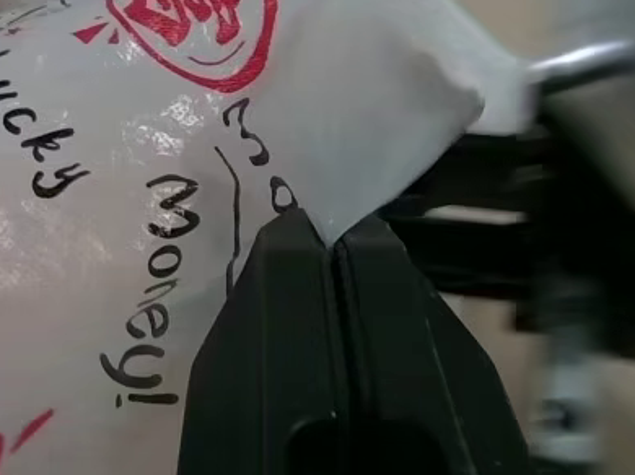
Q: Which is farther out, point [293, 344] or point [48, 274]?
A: Point [48, 274].
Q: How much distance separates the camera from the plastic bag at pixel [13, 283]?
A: 10.0 cm.
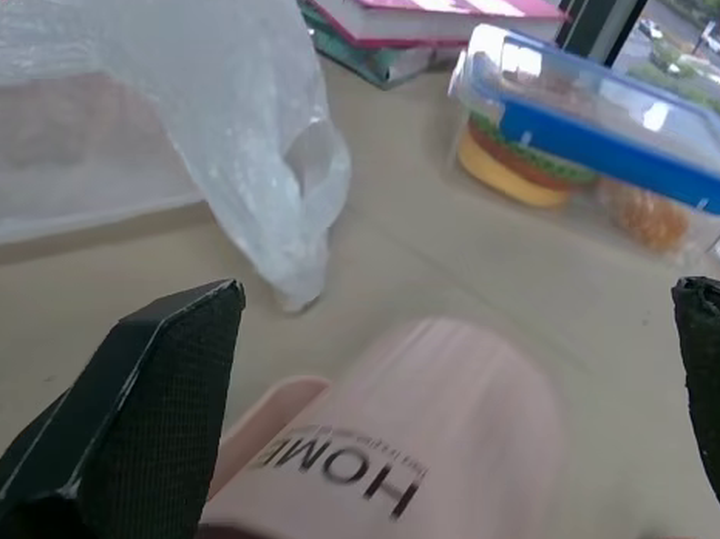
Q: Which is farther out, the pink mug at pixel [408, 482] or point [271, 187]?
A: Point [271, 187].
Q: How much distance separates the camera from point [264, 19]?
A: 27.0 cm.
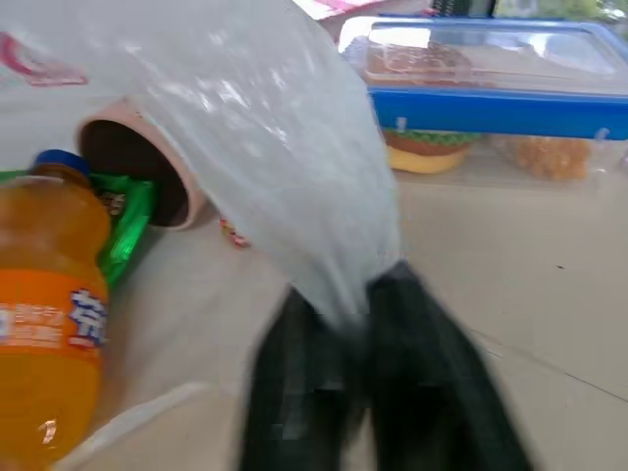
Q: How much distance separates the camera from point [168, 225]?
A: 23.4 cm.
